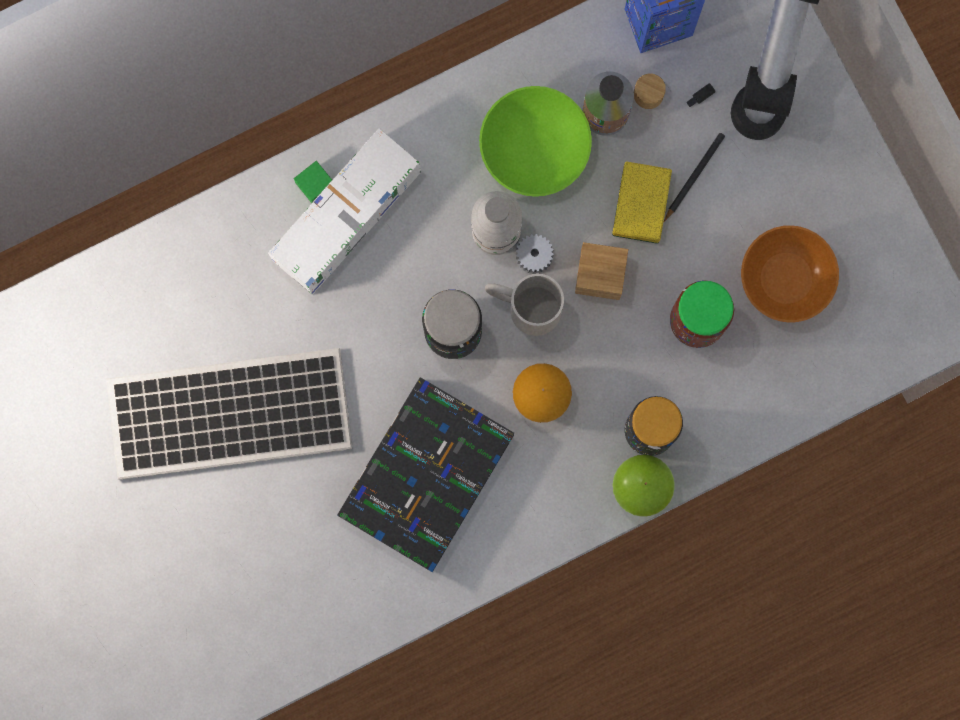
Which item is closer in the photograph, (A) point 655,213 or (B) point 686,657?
(A) point 655,213

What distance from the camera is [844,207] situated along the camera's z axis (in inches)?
124.82

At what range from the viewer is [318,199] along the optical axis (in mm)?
3105

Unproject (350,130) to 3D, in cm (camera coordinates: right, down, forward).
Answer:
(-16.8, -29.8, 318.2)

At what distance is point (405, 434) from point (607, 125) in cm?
46.9

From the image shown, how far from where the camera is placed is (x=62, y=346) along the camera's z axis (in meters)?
3.151

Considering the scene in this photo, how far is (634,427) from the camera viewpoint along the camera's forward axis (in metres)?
3.002

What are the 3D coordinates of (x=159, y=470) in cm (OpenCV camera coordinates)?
(-40.8, 14.1, 311.8)

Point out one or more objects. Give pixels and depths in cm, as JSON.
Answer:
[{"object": "pencil", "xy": [695, 175], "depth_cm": 316.7}]

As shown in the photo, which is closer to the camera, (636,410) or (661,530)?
(636,410)

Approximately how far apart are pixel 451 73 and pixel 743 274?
18.20 inches

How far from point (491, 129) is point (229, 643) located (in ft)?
2.419

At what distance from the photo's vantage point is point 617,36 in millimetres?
3196

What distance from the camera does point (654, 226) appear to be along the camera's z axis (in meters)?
3.142

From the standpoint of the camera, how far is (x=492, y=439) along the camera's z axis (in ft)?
10.182

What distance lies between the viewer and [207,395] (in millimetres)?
3126

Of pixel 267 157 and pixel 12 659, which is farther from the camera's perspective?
pixel 267 157

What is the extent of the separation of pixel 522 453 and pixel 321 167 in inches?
17.61
